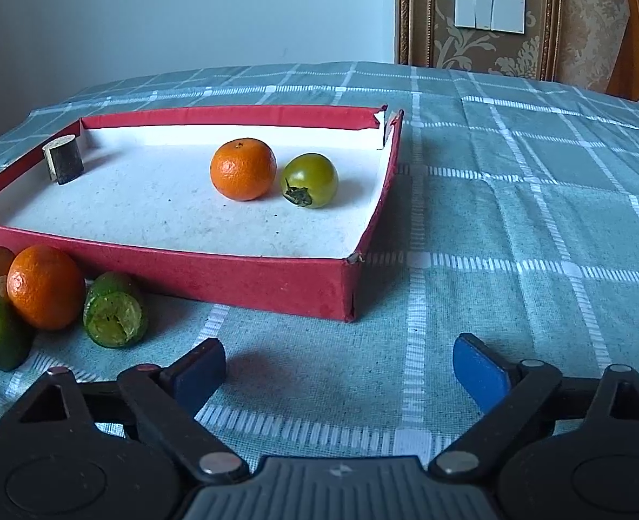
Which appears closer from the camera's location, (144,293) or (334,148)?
(144,293)

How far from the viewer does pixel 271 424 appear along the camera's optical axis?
0.134 m

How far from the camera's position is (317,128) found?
12.19 inches

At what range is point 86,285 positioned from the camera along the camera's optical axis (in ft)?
0.614

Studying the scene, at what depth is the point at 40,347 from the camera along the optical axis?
0.162 meters

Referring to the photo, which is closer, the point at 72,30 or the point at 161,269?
the point at 161,269

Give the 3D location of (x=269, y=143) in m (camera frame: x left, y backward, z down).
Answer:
(0.041, -0.320, -0.095)

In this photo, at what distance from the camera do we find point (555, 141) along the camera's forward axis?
0.331m

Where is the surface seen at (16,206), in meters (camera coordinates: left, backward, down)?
(0.263, -0.275, -0.043)

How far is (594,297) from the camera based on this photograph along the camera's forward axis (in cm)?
17.2

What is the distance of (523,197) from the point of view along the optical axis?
9.72 inches

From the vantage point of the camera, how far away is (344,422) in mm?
134

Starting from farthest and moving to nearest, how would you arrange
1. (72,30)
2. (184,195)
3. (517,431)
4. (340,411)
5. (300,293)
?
(72,30) > (184,195) > (300,293) > (340,411) > (517,431)

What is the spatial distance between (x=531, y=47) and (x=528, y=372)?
92.5 centimetres

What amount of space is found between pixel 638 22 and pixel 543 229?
93.8 centimetres

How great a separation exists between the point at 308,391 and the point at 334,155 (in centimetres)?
20.0

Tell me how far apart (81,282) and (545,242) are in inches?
9.89

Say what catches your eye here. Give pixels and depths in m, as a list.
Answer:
- red tray [235, 274]: 0.164 m
- green tomato [310, 180]: 0.230 m
- green checked tablecloth [532, 222]: 0.224 m
